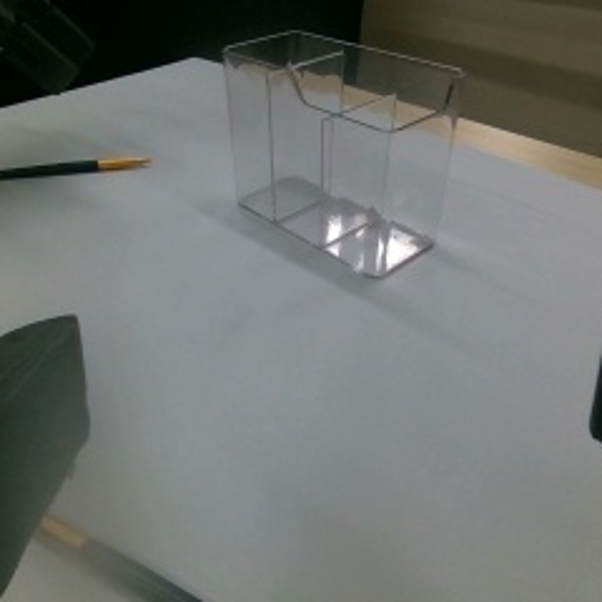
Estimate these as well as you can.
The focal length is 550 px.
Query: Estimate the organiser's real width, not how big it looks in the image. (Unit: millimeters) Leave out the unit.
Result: 130
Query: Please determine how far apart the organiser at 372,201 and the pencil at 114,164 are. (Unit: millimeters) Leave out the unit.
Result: 233
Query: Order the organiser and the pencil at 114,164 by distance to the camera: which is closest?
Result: organiser
